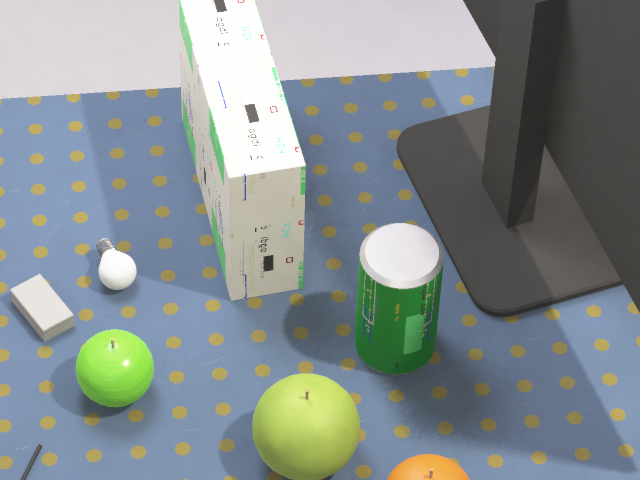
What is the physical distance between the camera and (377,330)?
184.8cm

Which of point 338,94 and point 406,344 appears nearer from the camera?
point 406,344

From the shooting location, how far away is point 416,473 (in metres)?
1.755

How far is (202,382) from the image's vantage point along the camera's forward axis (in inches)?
74.12

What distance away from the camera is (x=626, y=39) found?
1.686 metres

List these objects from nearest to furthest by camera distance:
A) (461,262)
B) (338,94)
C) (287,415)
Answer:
(287,415) < (461,262) < (338,94)

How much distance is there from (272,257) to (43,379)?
0.691 feet

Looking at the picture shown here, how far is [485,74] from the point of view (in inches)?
82.87

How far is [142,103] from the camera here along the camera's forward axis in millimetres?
2074

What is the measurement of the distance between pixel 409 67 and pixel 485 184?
119.4 centimetres

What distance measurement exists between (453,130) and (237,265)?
264 millimetres

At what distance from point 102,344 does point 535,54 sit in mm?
409

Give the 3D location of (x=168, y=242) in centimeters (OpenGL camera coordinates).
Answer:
(-12.9, -0.2, -197.4)

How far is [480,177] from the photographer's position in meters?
2.014

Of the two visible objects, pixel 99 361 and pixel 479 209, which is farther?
pixel 479 209

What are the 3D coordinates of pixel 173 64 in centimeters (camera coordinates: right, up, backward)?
(-20.0, 24.0, -317.5)

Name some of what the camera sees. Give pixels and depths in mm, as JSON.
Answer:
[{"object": "box", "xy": [242, 146], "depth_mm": 1833}, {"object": "can", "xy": [398, 298], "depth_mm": 1808}]

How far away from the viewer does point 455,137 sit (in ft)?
6.701
